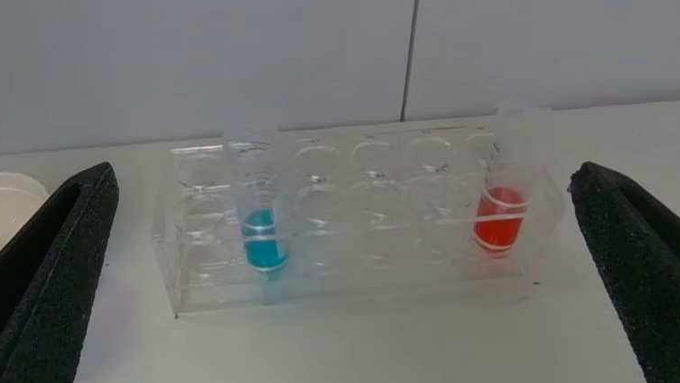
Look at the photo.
- Can you tell how far point 666,281 is from the camera?
1. 0.09 m
2. 0.05 m
3. 0.02 m
- 1.
- Can you see whether point 375,94 or point 428,282 is farther from the camera?
1. point 375,94
2. point 428,282
- 1.
- Work out how far point 311,27 is from the camera's viewpoint.
1. 0.28 m
2. 0.43 m
- 2.
- Depth reading at point 529,346?
1. 0.17 m
2. 0.09 m
3. 0.36 m
4. 0.04 m
- 3.
- Next, the distance between point 416,230 and point 428,282.
1. 0.06 m
2. 0.03 m
- 2.
